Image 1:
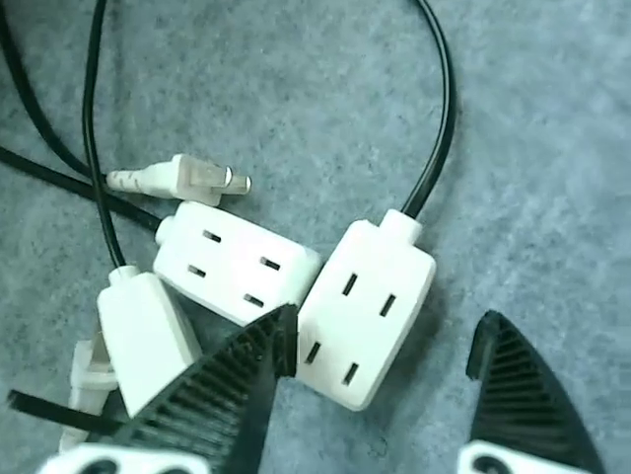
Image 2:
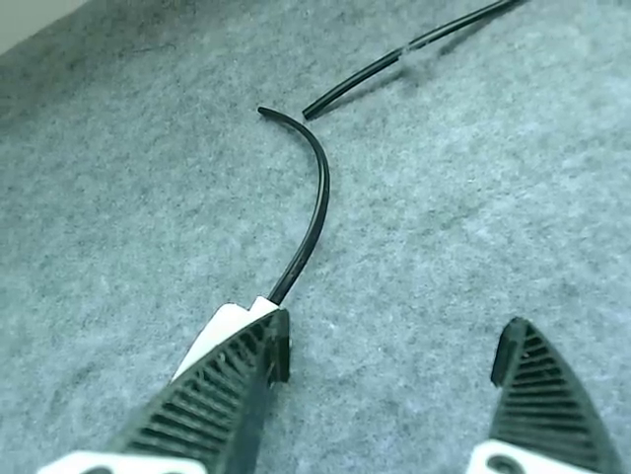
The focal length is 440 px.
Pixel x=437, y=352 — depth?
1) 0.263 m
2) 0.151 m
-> 2
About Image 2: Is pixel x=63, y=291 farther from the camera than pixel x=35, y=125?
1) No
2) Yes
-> 1
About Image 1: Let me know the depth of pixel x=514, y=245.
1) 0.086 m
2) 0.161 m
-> 2
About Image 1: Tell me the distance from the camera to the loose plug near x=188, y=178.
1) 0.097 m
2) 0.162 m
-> 2
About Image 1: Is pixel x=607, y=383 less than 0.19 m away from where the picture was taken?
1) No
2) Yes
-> 2
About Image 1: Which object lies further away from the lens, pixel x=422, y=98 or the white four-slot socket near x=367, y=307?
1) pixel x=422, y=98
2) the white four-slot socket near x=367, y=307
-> 1
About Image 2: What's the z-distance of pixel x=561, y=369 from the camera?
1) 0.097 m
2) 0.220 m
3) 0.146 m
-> 1
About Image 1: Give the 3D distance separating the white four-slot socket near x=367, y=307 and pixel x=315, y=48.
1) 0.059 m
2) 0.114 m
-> 2
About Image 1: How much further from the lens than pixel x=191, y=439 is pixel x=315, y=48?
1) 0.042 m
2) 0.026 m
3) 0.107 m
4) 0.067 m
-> 3
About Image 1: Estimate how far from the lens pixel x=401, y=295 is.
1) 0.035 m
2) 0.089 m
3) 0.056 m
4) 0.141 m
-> 4
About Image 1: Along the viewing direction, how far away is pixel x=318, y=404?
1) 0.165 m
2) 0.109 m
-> 1
